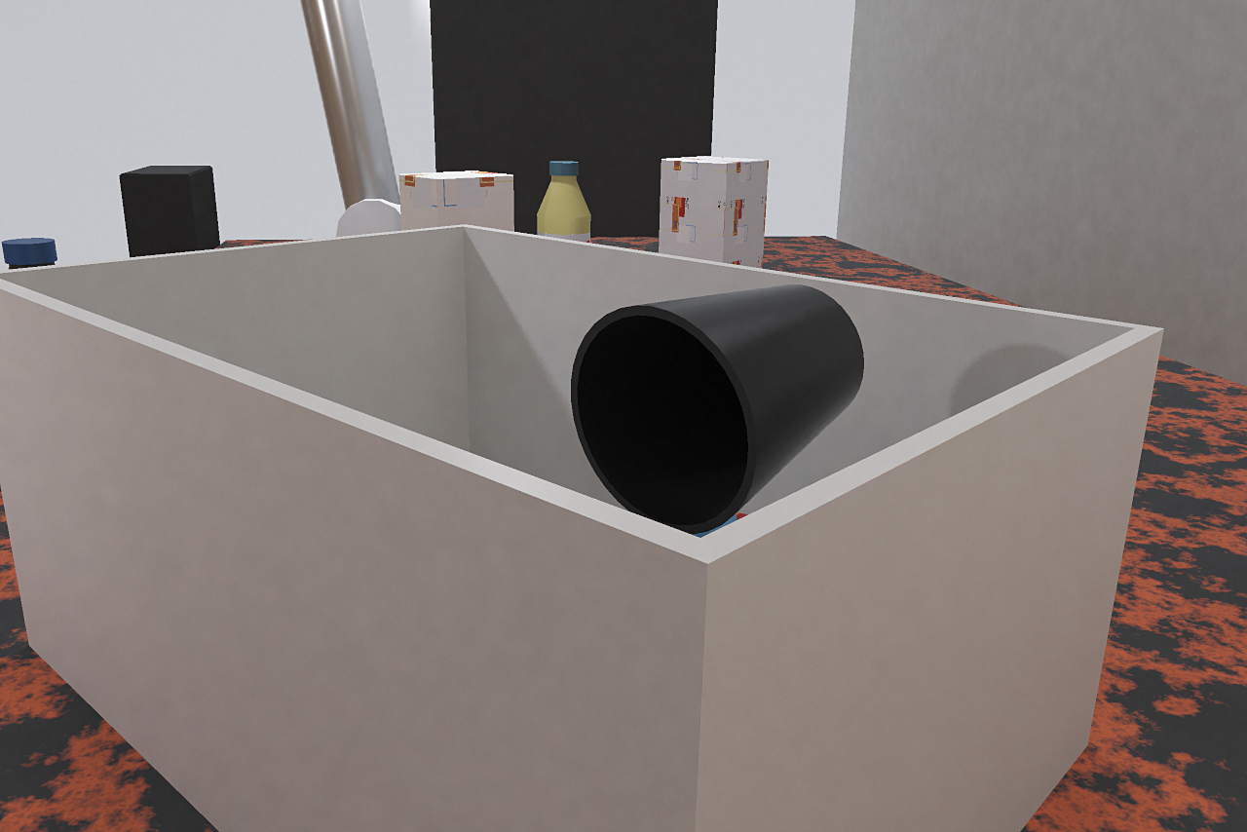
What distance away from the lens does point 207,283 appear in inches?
18.87

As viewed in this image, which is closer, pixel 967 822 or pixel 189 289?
pixel 967 822

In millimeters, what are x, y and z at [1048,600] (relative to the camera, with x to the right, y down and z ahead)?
(134, 58, 320)

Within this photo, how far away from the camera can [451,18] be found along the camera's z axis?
2.068m

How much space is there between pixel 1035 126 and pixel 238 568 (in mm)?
3945

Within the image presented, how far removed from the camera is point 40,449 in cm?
39.1

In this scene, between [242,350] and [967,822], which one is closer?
[967,822]

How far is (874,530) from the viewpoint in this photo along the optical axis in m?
0.213

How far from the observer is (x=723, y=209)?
34.90 inches

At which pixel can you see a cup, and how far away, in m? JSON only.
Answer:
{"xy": [689, 407], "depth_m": 0.359}

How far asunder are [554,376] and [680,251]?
39.6 centimetres

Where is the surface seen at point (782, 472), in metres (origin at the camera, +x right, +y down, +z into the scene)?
(0.074, 0.026, 0.468)

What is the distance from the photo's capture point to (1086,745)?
1.324ft

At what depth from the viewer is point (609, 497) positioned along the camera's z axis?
21.67 inches

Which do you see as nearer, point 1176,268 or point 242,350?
point 242,350

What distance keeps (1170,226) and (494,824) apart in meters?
3.368

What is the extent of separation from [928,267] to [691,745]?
4.614 metres

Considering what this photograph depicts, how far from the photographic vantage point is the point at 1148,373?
350 millimetres
